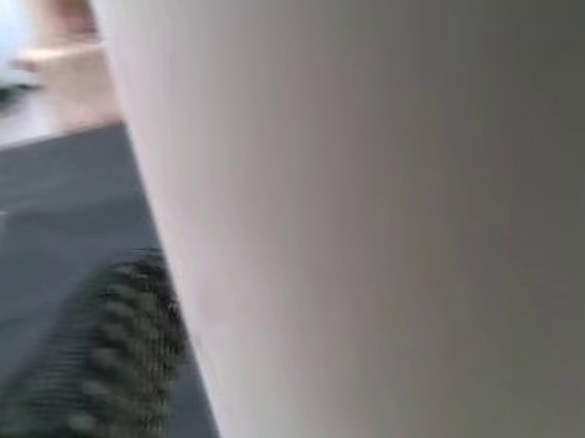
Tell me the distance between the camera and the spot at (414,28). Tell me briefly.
Maybe 4.0 centimetres.
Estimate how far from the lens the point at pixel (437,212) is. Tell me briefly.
It's about 4.5 centimetres away.
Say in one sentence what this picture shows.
A plain, pale grey surface fills most of this blurry close-up, with a dark, ridged object and a dark grey area visible along the left side.
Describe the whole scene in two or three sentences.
A smooth, light grey surface covers the middle and right of the view, getting darker toward the right, and its slanted edge runs down the left part of the photo. Beyond that edge are a dark, bumpy, ridged object at the bottom left and a dark grey surface behind it. The top left corner is bright and blurred, with a tan or light brown shape that is hard to make out.
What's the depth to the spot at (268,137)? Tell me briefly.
4.6 centimetres from the camera.
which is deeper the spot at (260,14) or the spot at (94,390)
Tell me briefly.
The more distant is the spot at (94,390).
